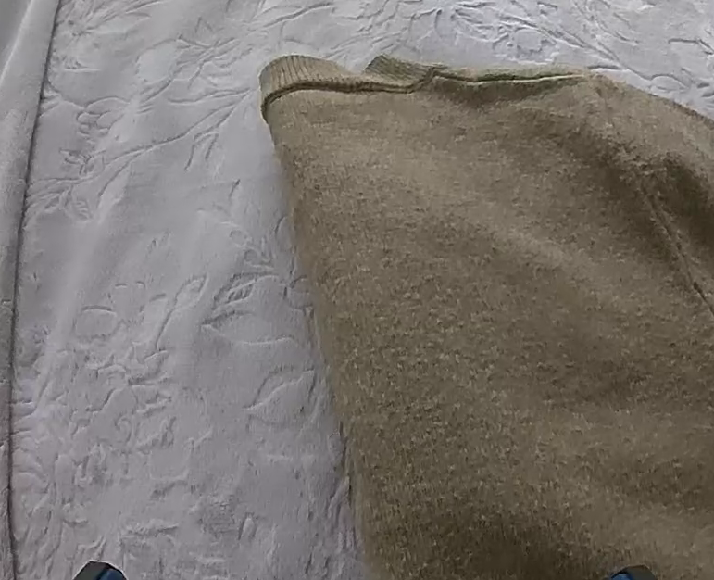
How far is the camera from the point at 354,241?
7.96 inches

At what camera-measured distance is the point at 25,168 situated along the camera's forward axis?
29.1 cm

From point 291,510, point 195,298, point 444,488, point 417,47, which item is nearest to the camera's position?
point 444,488

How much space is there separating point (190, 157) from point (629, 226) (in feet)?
0.709

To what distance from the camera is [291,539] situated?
0.679 ft

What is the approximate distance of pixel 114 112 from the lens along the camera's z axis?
12.10 inches

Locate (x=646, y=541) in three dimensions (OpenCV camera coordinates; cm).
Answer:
(9.9, 8.1, 16.1)

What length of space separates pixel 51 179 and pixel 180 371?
0.150 m

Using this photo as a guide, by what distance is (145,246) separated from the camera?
271mm

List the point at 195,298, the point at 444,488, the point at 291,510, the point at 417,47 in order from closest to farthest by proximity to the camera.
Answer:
the point at 444,488 → the point at 291,510 → the point at 195,298 → the point at 417,47

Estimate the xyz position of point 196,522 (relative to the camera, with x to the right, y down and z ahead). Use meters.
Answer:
(-0.066, 0.093, 0.213)

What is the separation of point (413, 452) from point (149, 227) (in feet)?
0.600

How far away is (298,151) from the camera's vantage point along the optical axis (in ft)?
0.754

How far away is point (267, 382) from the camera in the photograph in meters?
0.235

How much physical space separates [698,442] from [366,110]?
0.637 ft

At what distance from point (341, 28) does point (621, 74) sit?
0.165 meters

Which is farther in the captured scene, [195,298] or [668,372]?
[195,298]

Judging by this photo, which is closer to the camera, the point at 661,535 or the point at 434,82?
the point at 661,535

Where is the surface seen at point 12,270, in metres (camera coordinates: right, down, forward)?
(-0.184, -0.019, 0.268)

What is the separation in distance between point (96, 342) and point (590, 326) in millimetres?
216

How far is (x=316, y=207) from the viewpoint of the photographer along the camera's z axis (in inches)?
8.49

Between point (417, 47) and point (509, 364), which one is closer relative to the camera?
point (509, 364)

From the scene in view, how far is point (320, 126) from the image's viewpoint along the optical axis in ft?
0.773
